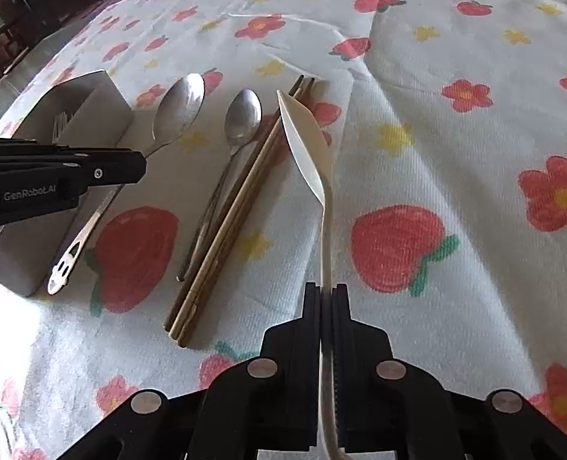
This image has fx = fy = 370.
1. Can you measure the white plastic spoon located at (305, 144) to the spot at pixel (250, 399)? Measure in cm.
10.7 centimetres
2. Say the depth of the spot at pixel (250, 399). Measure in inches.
2.9 inches
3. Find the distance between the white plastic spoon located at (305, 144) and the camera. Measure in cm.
15.1 centimetres
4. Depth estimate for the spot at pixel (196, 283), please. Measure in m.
0.196 metres
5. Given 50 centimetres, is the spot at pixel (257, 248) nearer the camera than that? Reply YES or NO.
YES
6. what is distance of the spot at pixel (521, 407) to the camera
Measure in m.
0.060 metres
